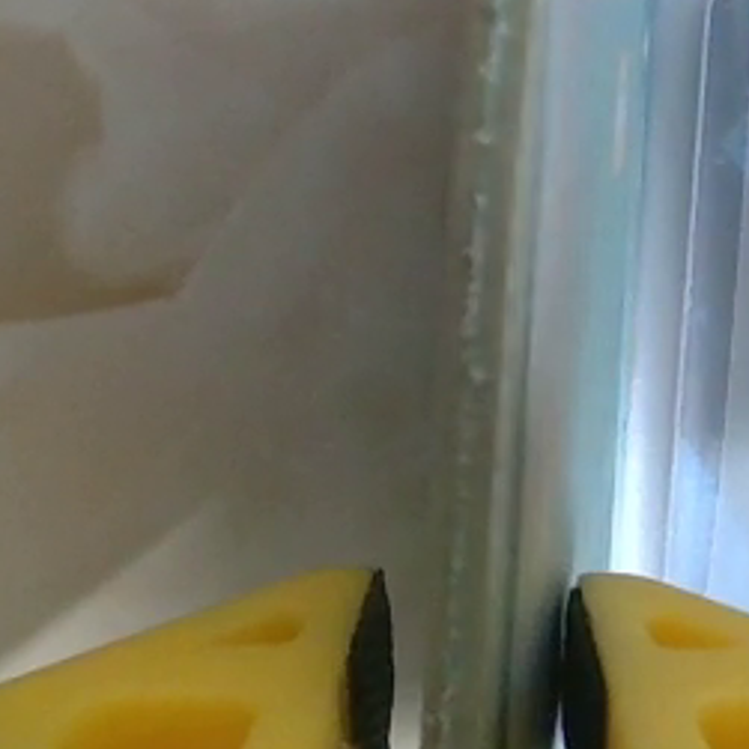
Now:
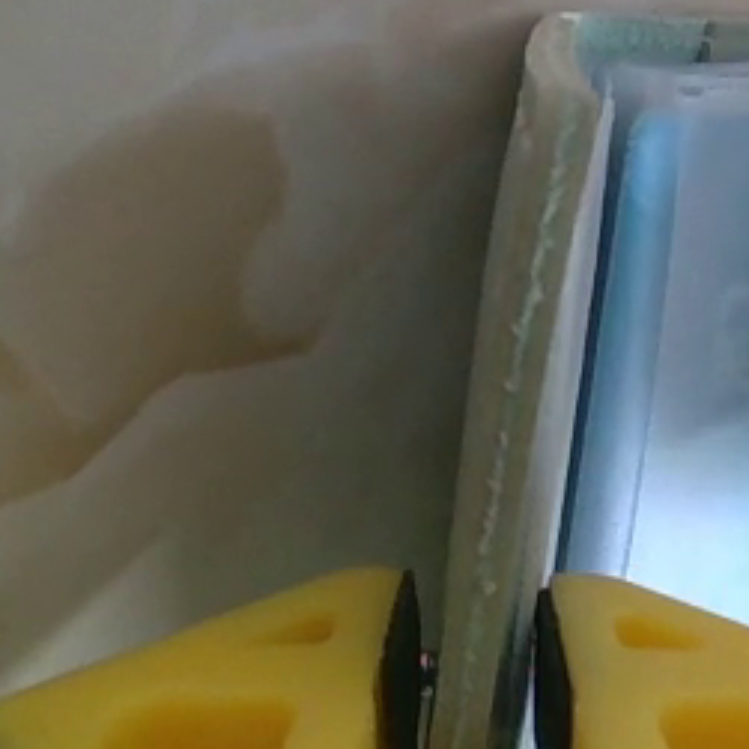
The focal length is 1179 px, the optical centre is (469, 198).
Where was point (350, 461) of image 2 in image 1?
[260, 418]
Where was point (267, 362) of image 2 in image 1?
[114, 309]
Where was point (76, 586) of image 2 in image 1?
out of view
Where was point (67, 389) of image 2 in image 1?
out of view
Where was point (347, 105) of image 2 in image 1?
[173, 14]
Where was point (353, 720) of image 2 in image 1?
on the gripper
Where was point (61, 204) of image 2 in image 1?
out of view
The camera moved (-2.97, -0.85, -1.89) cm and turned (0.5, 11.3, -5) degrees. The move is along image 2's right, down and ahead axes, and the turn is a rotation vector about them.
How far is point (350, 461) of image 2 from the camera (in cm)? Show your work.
Same point in image 1: (260, 418)
Lens distortion: small
With the camera's turn undone = (260, 418) rotated by (-0.5, -11.3, 5) degrees = (-13, 411)
Shift in x = -13 - 350 = -363 px
Pixels from centre = -13 - 469 = -482 px
Depth = (focal length * move right - pixels from centre * move ahead) / shift = (1179 * (-2.97) - (-482) * (-1.89)) / (-363) = (-3501.63 - 910.98) / (-363) = -4412.61 / (-363) = 12.2 cm
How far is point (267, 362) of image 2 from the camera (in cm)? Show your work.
Same point in image 1: (114, 309)
Lens distortion: small
With the camera's turn undone = (114, 309) rotated by (-0.5, -11.3, 5) degrees = (-169, 285)
Shift in x = -169 - 267 = -436 px
Pixels from centre = -169 - 469 = -638 px
Depth = (focal length * move right - pixels from centre * move ahead) / shift = (1179 * (-2.97) - (-638) * (-1.89)) / (-436) = (-3501.63 - 1205.82) / (-436) = -4707.45 / (-436) = 10.8 cm
